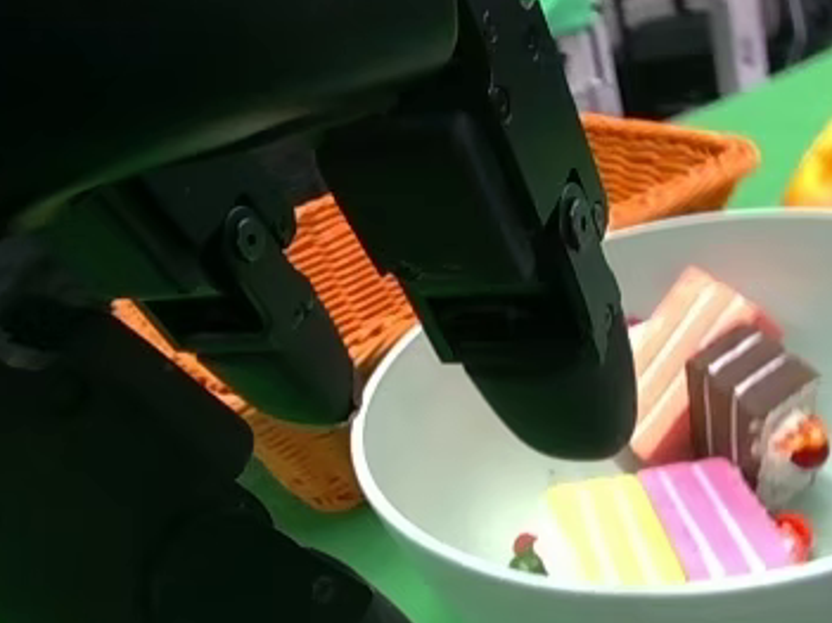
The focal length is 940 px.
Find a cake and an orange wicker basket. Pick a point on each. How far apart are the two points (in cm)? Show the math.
Cake: at (754, 392), depth: about 28.5 cm
Orange wicker basket: at (648, 164), depth: about 49.9 cm
Difference in the image plane: about 10.6 cm
Depth difference = 49.9 - 28.5 = 21.4 cm
Distance = sqrt(difference in the image plane^2 + depth difference^2) = sqrt(10.6^2 + 21.4^2) = 23.9 cm
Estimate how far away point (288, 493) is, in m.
0.43
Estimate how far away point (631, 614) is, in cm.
18.5
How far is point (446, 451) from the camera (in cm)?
31.7
